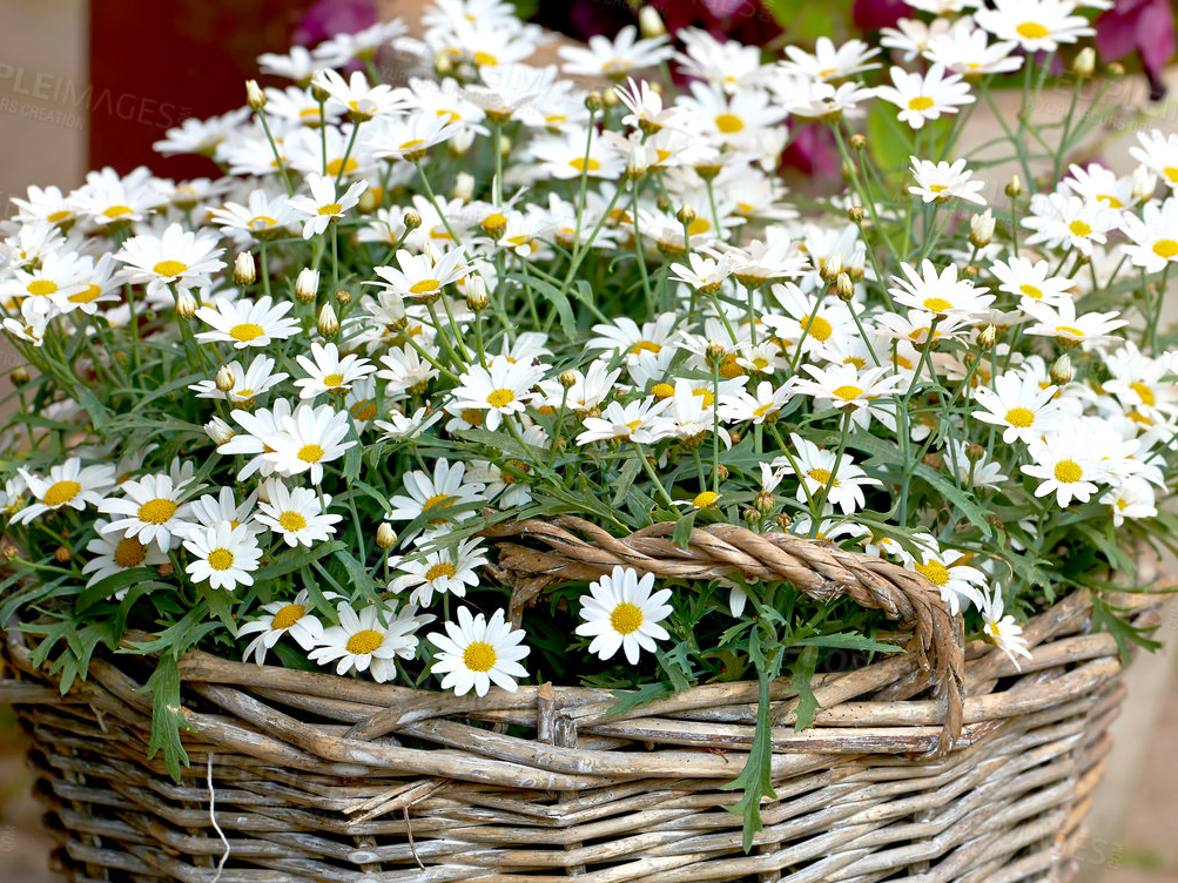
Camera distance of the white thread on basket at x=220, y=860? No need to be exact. ~0.89 meters.
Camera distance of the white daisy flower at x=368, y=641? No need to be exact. ~0.86 meters.
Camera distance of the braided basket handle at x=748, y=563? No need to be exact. ~0.84 meters.
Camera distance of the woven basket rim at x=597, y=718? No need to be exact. ~0.85 meters.
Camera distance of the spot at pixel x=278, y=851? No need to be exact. ~0.88 meters.
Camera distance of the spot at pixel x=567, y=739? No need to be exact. ~0.85 meters.
